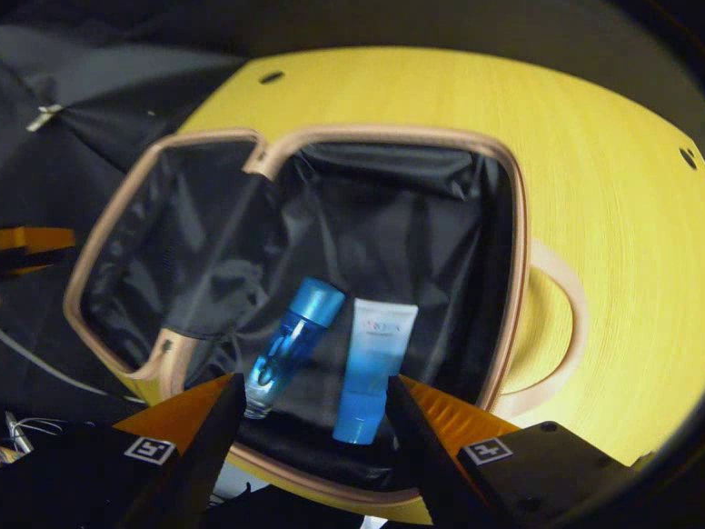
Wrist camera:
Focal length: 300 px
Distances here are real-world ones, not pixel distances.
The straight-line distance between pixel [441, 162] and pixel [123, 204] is 37.1 centimeters.
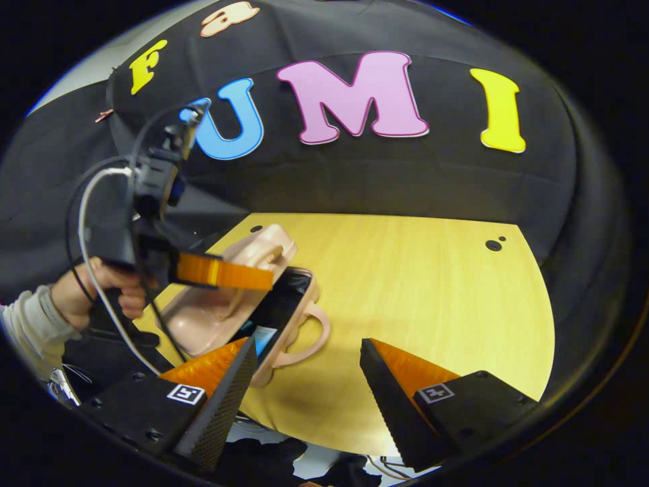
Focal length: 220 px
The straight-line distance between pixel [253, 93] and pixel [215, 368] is 73.4 centimeters.
